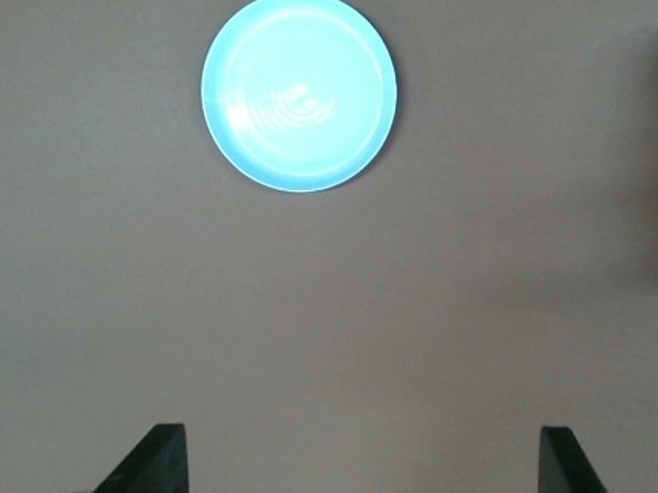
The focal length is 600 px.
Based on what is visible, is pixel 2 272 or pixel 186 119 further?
pixel 2 272

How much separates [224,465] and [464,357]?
28.2 cm

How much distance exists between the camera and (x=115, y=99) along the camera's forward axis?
612 mm

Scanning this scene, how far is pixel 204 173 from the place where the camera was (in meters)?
0.61

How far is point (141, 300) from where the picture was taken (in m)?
0.64

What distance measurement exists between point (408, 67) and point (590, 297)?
290 mm

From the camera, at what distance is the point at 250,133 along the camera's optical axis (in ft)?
1.94

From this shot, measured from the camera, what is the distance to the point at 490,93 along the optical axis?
0.56 metres

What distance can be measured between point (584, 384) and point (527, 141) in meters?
0.25

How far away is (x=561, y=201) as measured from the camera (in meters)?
0.56

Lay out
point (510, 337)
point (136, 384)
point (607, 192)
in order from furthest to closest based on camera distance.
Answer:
point (136, 384), point (510, 337), point (607, 192)

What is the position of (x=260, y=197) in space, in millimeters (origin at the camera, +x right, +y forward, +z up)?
(-67, 607, 49)

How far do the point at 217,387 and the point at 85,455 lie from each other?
16.8 centimetres

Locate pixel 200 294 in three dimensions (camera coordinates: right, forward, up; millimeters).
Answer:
(-130, 633, -49)

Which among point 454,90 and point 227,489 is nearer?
point 454,90

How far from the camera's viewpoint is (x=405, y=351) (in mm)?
611

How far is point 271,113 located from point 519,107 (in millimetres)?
240

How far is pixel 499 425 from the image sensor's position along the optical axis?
23.98 inches

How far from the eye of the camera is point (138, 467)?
133 millimetres

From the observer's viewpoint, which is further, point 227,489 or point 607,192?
point 227,489

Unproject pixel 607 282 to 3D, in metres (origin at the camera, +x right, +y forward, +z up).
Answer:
(0.277, 0.569, -0.036)

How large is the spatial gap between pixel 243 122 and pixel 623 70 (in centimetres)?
36.7

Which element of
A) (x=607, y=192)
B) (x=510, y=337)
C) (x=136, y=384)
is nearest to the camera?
(x=607, y=192)
